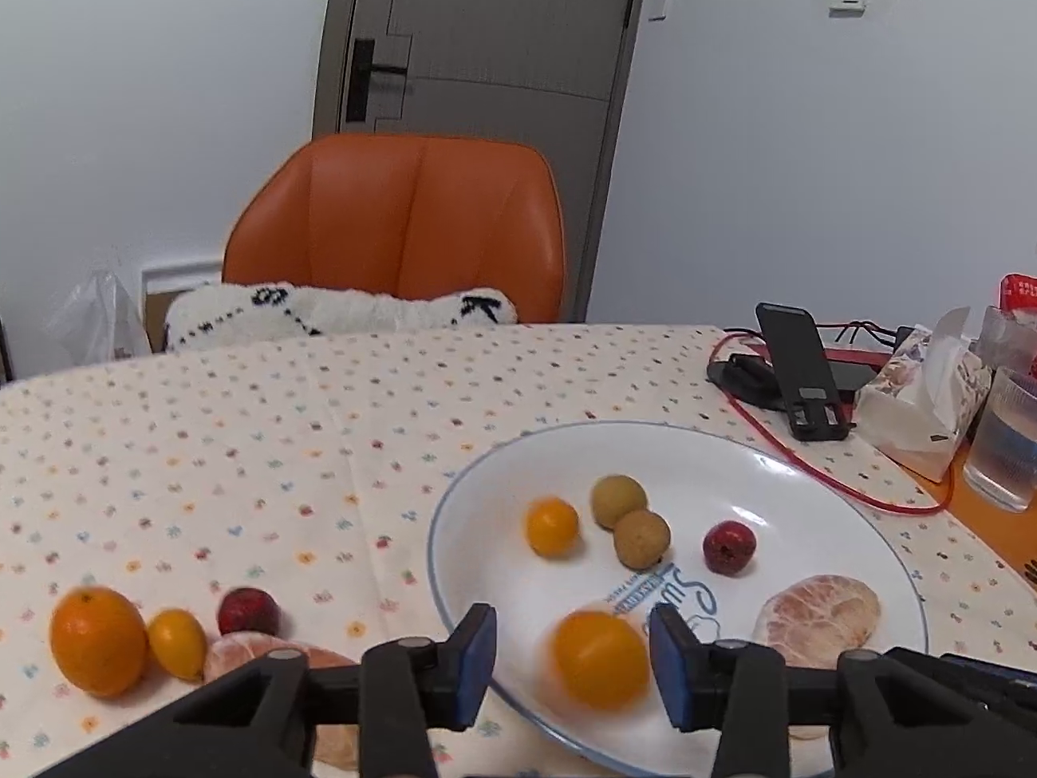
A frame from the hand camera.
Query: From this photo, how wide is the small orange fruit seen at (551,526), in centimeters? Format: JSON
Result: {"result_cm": 2.4}
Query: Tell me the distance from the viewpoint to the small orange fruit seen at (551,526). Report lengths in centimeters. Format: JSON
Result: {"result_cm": 25.7}
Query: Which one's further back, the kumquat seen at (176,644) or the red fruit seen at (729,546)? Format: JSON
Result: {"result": "red fruit"}
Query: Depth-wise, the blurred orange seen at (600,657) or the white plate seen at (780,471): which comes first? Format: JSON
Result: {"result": "blurred orange"}
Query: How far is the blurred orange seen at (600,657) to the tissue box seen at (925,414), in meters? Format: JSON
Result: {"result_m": 0.340}
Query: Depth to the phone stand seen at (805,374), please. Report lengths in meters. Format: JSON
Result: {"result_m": 0.440}
